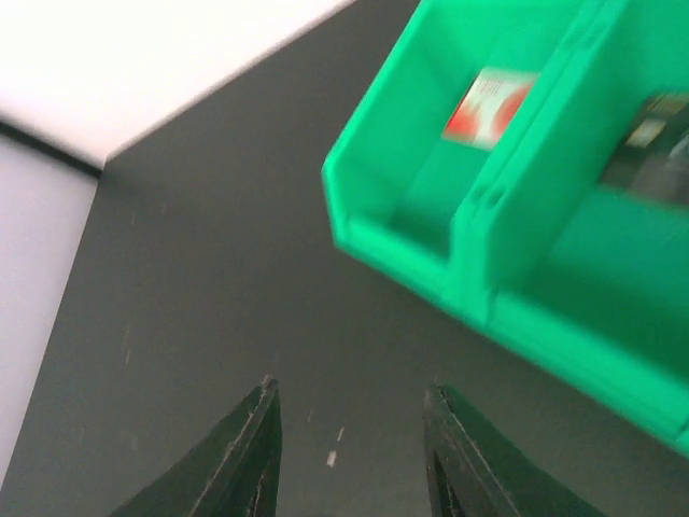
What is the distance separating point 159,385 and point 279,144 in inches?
11.52

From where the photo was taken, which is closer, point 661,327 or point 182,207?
point 661,327

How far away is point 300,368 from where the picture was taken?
340 mm

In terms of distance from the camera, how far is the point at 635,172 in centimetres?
23.6

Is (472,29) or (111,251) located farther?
(111,251)

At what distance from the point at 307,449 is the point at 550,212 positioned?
231 mm

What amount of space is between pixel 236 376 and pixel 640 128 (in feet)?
1.161

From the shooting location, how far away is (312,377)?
1.081 feet

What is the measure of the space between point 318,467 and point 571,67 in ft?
0.947

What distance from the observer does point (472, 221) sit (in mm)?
203

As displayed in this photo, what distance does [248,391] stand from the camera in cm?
36.8

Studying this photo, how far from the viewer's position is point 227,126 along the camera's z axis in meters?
0.557

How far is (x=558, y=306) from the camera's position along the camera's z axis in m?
0.239

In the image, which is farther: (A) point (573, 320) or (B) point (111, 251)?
(B) point (111, 251)

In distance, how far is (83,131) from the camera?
0.744 metres

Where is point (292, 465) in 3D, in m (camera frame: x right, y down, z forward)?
(-0.036, 0.154, 0.313)

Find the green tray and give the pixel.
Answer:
(431,248)

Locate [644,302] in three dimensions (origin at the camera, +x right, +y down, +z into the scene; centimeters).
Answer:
(15.7, 2.2, 21.5)
